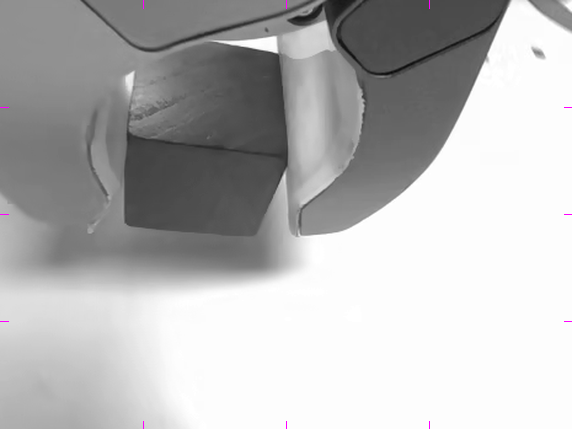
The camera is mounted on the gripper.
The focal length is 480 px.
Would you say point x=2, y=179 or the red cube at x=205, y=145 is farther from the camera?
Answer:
The red cube at x=205, y=145
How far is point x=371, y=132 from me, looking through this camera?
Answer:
3.3 in
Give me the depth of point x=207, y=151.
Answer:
4.3 in
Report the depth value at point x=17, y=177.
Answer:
3.2 in
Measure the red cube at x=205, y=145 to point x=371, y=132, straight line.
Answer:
1.6 in
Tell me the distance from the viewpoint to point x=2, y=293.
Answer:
5.5 in
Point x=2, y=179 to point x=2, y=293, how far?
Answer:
2.9 in
